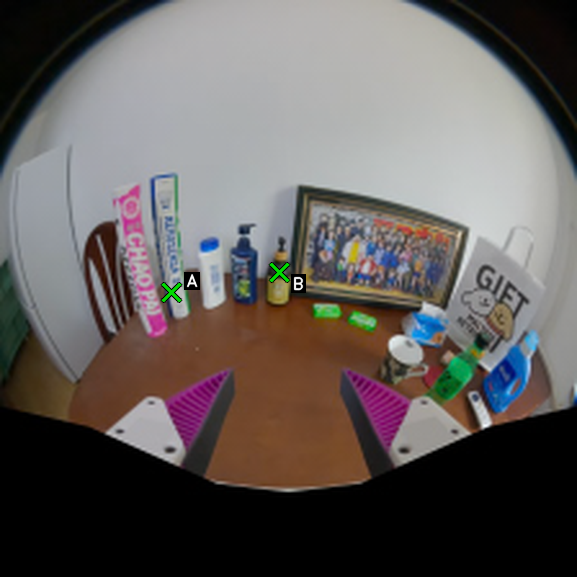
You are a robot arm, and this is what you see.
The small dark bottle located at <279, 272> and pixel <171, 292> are 306 mm apart.
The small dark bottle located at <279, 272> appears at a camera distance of 636 mm.
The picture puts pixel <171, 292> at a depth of 542 mm.
